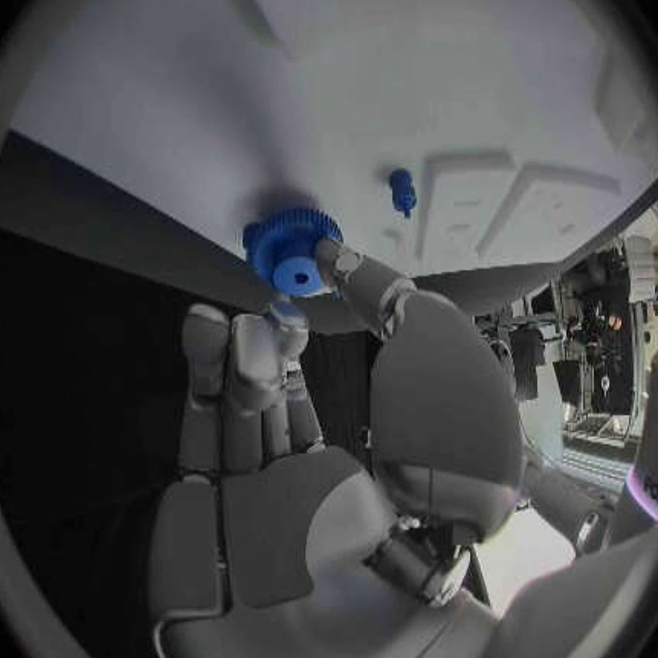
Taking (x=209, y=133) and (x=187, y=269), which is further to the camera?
(x=187, y=269)

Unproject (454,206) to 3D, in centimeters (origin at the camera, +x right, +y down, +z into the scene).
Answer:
(8.3, -6.4, 11.2)

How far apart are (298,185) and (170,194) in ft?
0.26

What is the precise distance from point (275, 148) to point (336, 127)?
0.03m

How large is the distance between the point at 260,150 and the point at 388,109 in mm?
61

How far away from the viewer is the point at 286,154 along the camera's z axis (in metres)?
0.09

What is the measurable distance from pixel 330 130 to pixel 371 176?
36 mm

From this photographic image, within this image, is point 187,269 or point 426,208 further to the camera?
point 187,269

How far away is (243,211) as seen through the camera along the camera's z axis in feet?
0.40

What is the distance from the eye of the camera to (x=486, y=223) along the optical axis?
127 mm

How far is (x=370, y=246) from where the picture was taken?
18.1 centimetres

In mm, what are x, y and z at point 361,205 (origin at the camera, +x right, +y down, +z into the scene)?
(22, -66, 128)

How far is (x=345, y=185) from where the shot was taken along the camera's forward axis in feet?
0.36

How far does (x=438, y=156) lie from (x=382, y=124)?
0.04 m

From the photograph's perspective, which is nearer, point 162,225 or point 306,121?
point 306,121

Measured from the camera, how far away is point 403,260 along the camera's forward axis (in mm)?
206

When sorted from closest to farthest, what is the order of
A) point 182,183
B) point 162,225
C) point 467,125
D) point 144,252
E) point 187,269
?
point 467,125 → point 182,183 → point 162,225 → point 144,252 → point 187,269

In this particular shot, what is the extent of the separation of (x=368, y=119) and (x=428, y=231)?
94mm

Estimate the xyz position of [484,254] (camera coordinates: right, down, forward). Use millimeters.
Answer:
(168, -65, 180)

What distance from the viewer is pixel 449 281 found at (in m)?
0.28

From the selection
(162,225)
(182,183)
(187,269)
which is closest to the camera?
(182,183)

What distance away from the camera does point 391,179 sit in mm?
103

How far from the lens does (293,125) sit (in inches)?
2.88
